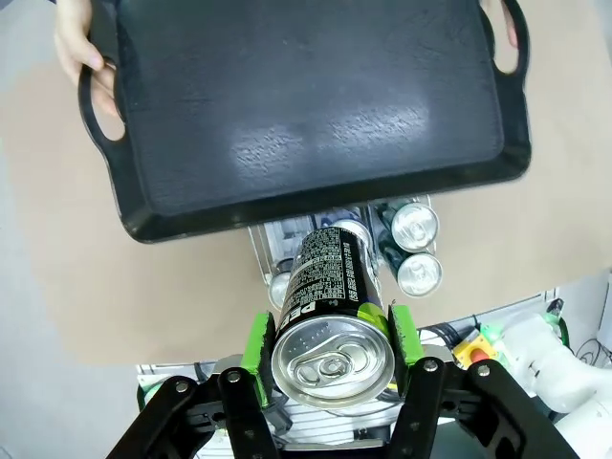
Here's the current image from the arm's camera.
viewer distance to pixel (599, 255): 20.2 inches
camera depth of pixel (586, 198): 19.0 inches
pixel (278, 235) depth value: 19.7 inches
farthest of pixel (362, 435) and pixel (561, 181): pixel (362, 435)
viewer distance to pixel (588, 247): 20.0 inches
